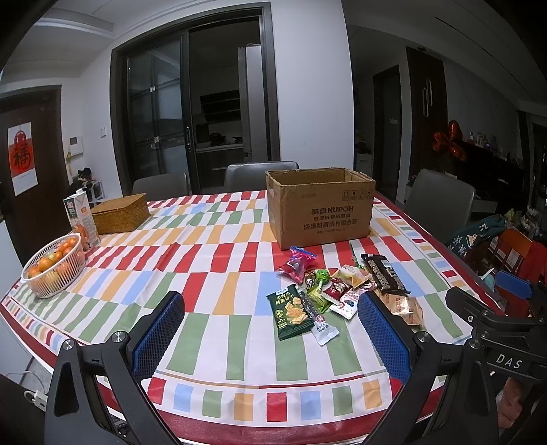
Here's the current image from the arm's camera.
Give the 3D coordinates of the green snack pack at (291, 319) relative to the camera origin, in millimetres, with the axis convention x right, y down, z forward.
(29, 123, 282)
